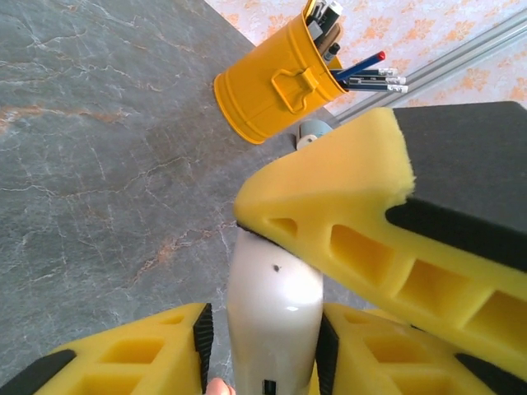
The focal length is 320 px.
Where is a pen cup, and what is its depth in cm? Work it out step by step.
Location: (282, 81)
Edges: (229, 123), (320, 55)
Size in the image = √((320 - 229)² + (123 - 55)²) = 114 px
Real size ≈ 11.4 cm
Distance = focal length · real size / size in the image = 320 · 11.4 / 114 = 32.0 cm
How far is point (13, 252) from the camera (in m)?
0.14
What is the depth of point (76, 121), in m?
0.20
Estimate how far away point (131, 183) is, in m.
0.21
